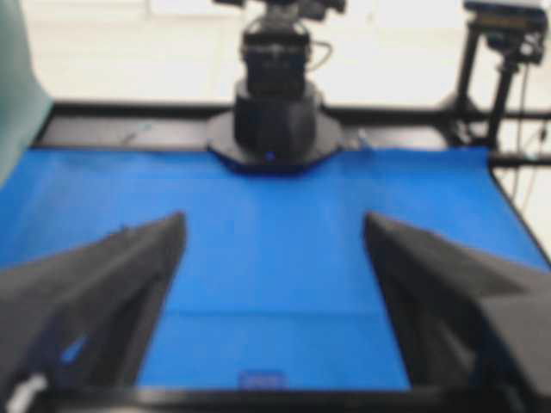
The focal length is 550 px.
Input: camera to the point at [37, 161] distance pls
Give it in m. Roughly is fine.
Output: Maybe 0.77 meters.
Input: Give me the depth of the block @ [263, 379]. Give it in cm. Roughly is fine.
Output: 41 centimeters.
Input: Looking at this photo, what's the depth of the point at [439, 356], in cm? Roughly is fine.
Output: That's 13 centimeters.
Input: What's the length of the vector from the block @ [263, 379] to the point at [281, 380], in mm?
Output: It comes to 14 millimeters.
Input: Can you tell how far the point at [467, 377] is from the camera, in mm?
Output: The depth is 120 millimeters.
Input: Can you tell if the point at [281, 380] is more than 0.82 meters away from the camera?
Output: No
